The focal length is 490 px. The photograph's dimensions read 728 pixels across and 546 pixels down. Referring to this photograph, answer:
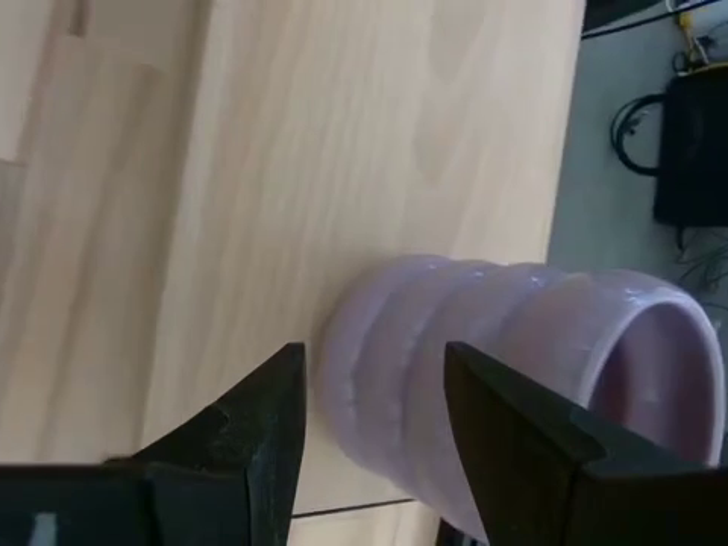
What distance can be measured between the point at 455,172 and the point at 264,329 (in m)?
0.115

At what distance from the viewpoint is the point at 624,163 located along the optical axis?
1.903m

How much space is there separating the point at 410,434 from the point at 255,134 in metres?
0.115

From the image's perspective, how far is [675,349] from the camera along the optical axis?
0.152m

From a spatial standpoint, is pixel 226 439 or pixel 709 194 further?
pixel 709 194

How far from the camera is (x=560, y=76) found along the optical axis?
0.268 m

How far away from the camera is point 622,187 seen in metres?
1.915

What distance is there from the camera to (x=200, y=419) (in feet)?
0.222

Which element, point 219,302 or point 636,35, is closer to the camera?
point 219,302

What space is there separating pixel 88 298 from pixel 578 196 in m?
1.813

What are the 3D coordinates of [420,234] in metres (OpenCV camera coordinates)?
(0.025, -0.017, 0.220)

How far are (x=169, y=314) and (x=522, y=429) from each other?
125mm

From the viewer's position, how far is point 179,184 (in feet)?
0.524

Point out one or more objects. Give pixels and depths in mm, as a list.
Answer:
- mug (472,316): 156 mm

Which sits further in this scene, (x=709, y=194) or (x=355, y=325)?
(x=709, y=194)

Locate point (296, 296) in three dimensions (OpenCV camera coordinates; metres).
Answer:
(-0.026, 0.009, 0.186)

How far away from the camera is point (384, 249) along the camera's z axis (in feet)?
0.684

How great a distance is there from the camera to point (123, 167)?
0.616 ft
